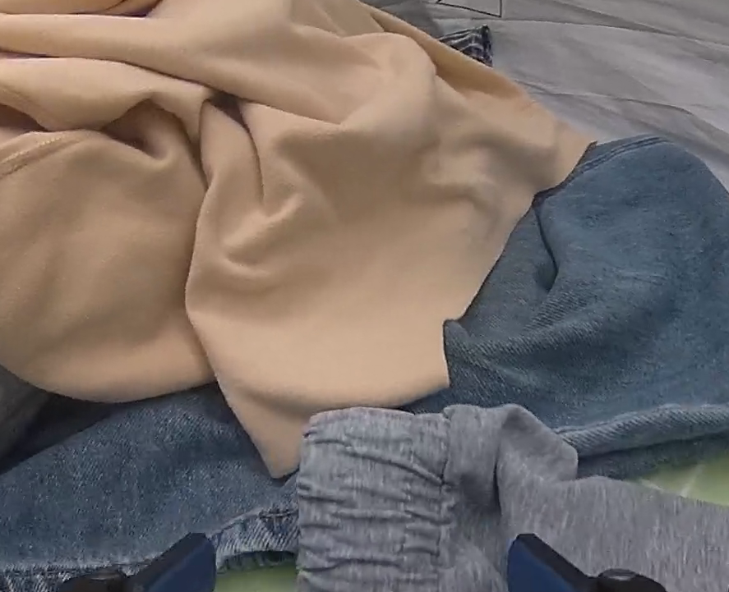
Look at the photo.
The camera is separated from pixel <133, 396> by two hundred nine millimetres.
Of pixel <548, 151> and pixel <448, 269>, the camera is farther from pixel <548, 151>.
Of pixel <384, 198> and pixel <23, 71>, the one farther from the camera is pixel <384, 198>.
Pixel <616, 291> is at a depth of two hundred thirty-one millimetres.
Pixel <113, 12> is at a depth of two hundred seventy-nine millimetres.
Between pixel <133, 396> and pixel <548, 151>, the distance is two hundred forty-three millimetres.
